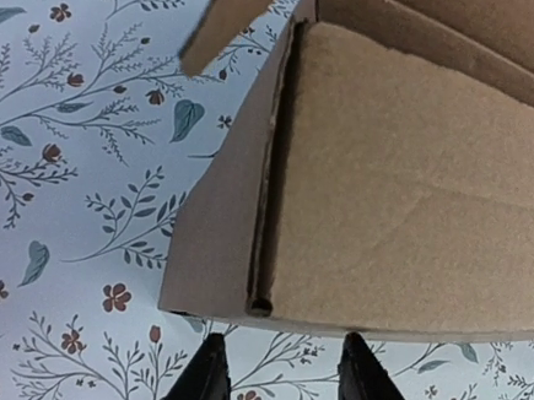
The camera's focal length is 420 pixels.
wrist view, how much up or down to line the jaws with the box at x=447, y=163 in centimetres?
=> up by 4.2cm
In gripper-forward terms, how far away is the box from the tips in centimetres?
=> 2.0cm
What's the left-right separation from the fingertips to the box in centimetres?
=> right by 3.8cm
